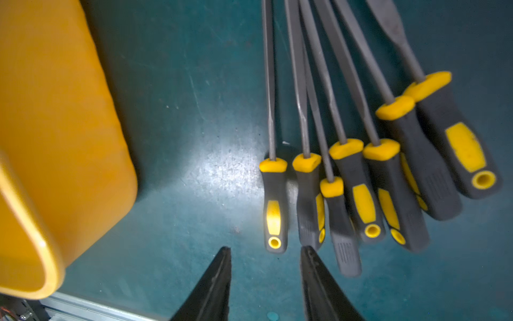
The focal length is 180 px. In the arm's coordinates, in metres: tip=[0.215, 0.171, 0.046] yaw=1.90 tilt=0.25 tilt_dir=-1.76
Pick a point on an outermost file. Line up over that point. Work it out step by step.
Outermost file: at (272, 206)
Going straight down, the gripper lands at: (265, 231)
Error right in the picture: about 0.004 m
Error up in the picture: about 0.017 m
Picture right, in the arm's axes = (cos(yaw), sin(yaw)) = (cos(1.90), sin(1.90)) = (-0.323, 0.946)
Picture up, in the arm's axes = (-sin(yaw), cos(yaw)) = (-0.946, -0.323)
Move = error right * picture right + error up * picture up = 0.004 * (-0.323, 0.946) + 0.017 * (-0.946, -0.323) = (-0.017, -0.002) m
Target = tip + move = (0.215, 0.171) + (-0.017, -0.002) = (0.198, 0.169) m
Length of the move = sqrt((-0.017)^2 + (-0.002)^2) = 0.017 m
Lined up already (within 0.02 m)? 0.017 < 0.02, so yes
